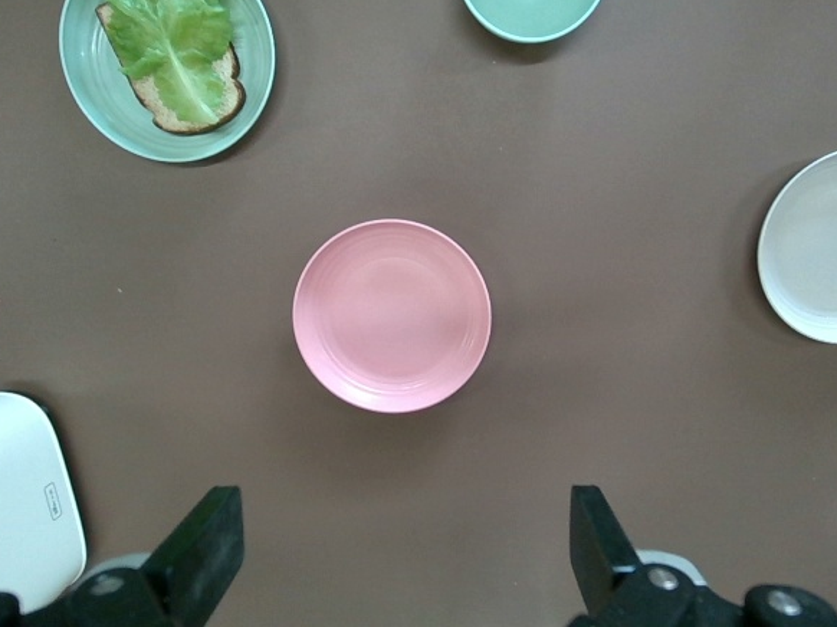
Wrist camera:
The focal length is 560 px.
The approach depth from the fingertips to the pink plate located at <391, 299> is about 417mm.
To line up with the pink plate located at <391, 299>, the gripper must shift left.
